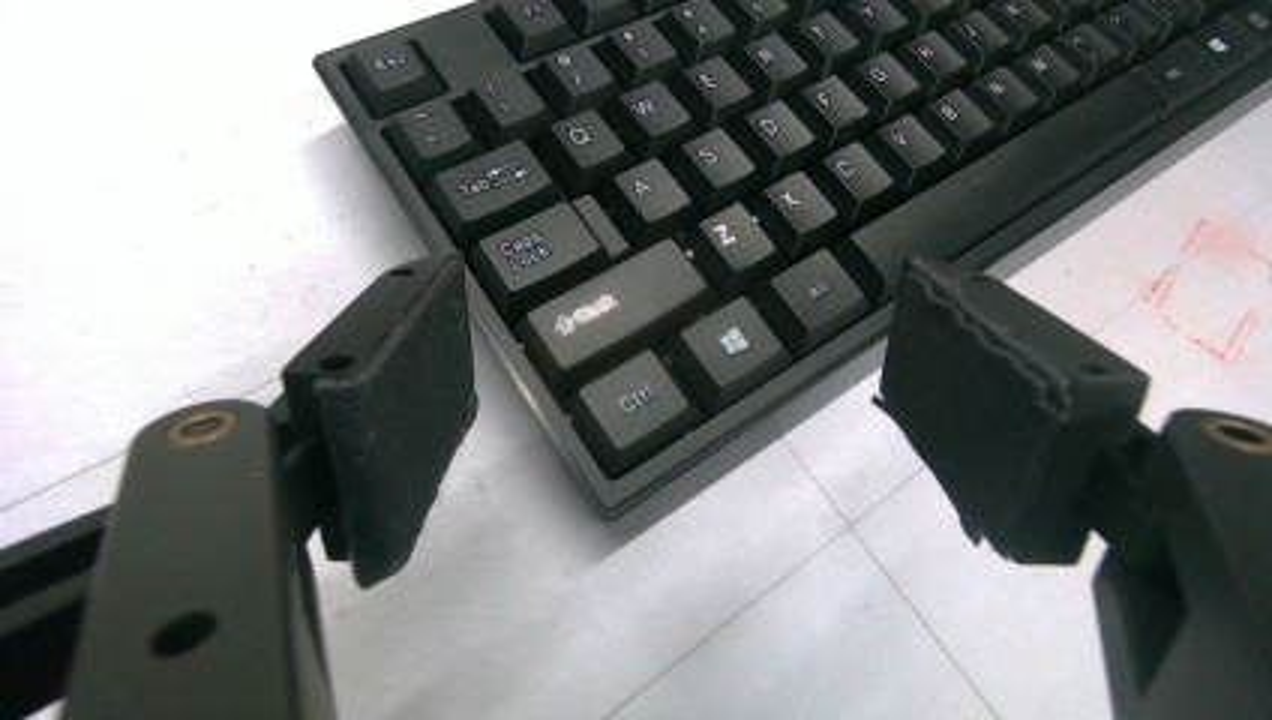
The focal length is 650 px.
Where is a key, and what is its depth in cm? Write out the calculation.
Pixel: (607, 319)
Endpoints: (532, 361), (691, 265)
Apparent span = √((691 - 532)² + (361 - 265)²) = 186 px
Actual span ≈ 3.9 cm
Depth = focal length · actual span / apparent span = 650 · 3.9 / 186 = 13.6 cm
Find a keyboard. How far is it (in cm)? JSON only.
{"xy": [685, 166], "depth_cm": 14.9}
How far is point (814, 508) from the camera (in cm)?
13.7
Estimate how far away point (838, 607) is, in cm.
12.9
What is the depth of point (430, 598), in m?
0.120
